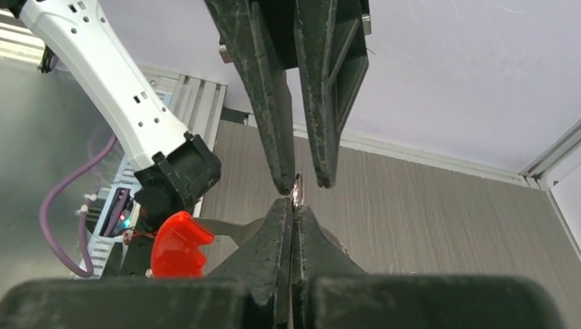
What's the depth to the point at (569, 213) in centimetres?
Answer: approx. 81.2 cm
Find the depth of the point at (536, 276). In centimetres, please.
Answer: approx. 67.5 cm
depth check: the point at (393, 96) beyond the point at (324, 148)?
Answer: yep
